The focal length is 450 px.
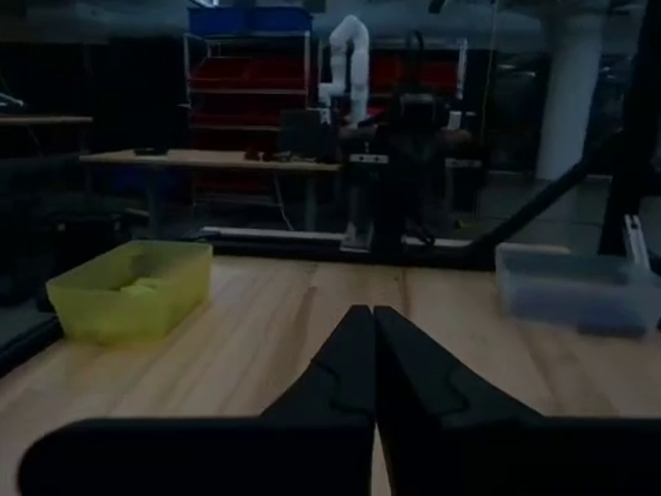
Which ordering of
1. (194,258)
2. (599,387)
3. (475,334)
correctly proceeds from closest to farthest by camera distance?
1. (599,387)
2. (475,334)
3. (194,258)

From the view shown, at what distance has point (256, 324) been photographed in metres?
0.546

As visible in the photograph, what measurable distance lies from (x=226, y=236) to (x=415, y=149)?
0.445 meters

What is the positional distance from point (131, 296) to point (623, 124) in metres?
0.706

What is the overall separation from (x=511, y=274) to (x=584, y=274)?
14.8 cm

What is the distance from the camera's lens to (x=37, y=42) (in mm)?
3972

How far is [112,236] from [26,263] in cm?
57.2

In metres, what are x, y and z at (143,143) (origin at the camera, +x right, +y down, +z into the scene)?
(-1.561, -0.869, 3.732)

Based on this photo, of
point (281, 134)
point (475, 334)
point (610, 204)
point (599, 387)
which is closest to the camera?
point (599, 387)

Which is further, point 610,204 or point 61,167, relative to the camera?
point 61,167

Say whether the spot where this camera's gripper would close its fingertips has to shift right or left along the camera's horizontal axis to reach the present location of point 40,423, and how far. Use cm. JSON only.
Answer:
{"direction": "left", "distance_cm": 25.2}

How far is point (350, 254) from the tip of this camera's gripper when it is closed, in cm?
66.4

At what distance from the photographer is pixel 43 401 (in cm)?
39.5

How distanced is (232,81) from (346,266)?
10.974 feet

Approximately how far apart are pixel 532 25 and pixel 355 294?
4.353 m

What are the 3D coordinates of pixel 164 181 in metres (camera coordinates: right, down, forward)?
(-1.273, -0.512, 3.426)

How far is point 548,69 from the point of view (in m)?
4.076

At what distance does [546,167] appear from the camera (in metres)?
4.241

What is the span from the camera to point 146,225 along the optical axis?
11.458ft

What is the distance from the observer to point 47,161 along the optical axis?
126.02 inches

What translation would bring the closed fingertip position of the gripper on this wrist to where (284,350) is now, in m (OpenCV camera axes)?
(-0.061, 0.093, 0.379)

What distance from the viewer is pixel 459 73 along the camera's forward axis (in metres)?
3.636

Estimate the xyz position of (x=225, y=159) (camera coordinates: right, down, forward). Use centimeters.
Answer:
(-67.8, -57.1, 287.7)

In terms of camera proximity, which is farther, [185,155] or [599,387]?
[185,155]

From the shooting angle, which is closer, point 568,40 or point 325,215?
point 325,215

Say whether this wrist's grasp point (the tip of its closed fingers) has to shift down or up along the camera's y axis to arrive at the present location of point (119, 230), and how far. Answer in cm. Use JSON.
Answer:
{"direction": "up", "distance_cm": 10.9}

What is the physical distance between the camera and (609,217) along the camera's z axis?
69.4cm
